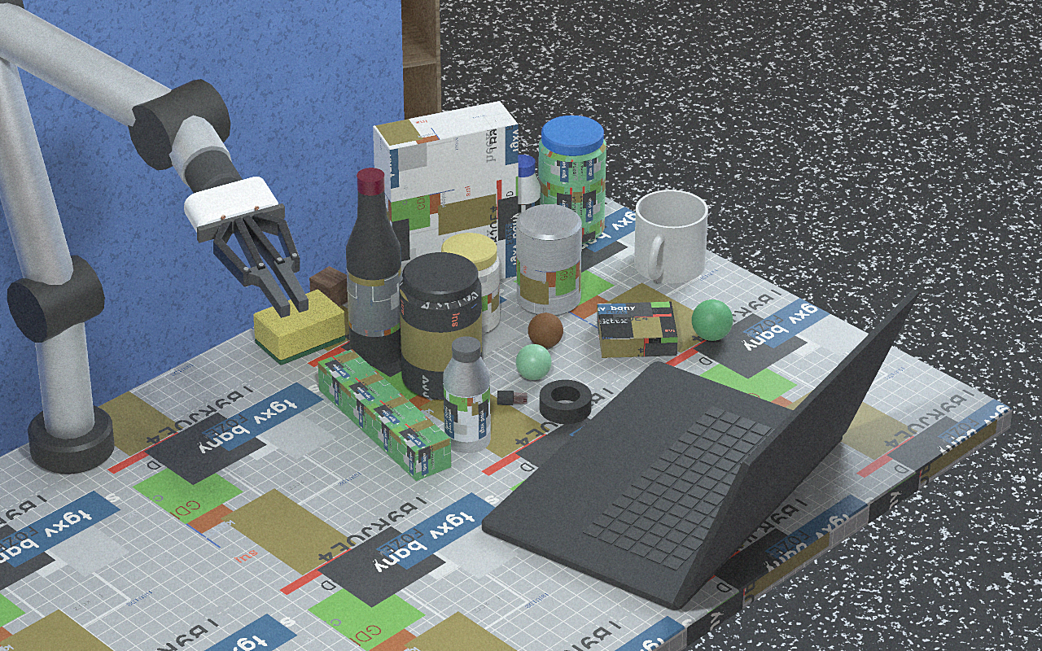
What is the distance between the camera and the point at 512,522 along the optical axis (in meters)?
2.906

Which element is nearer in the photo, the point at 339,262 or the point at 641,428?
the point at 641,428

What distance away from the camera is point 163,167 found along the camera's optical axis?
9.038 ft

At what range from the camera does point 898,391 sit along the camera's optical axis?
3.118m

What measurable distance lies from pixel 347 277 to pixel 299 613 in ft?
1.517

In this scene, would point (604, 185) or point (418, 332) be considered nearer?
point (418, 332)

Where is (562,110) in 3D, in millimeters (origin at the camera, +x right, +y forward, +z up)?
(78, 5246, 398)

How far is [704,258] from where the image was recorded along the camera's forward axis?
3.309 metres

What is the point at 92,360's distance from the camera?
348.1 centimetres

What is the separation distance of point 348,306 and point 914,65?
2478mm

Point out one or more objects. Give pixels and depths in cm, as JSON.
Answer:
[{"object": "bottle", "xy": [466, 397], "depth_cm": 298.2}, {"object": "cube", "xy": [330, 285], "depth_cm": 323.3}]

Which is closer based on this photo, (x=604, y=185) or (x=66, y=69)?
(x=66, y=69)

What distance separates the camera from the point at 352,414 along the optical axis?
3063mm

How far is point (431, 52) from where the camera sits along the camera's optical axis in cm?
493.4

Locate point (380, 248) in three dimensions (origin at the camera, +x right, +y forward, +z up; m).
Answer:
(-0.152, 3.077, 0.084)

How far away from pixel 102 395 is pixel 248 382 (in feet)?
1.467

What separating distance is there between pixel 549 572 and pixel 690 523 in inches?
6.26

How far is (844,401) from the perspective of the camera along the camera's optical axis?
9.529 feet
